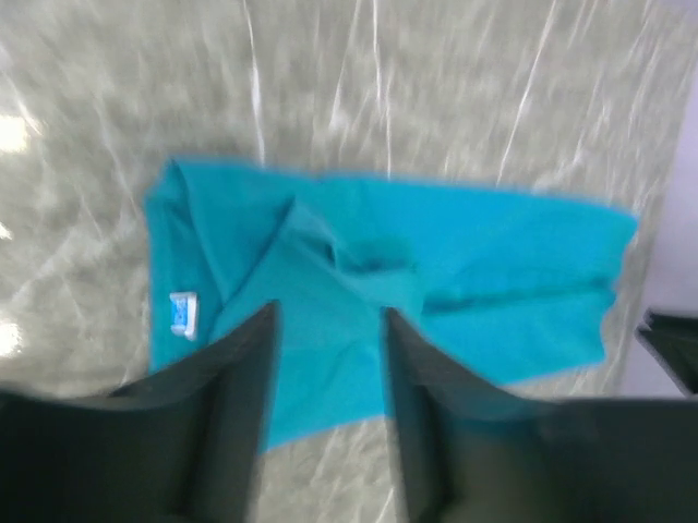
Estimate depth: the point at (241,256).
0.280 m
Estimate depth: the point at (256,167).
0.284 m
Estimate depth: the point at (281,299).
0.302 m
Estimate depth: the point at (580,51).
0.445 m
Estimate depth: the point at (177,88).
0.250 m
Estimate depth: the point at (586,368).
0.617 m
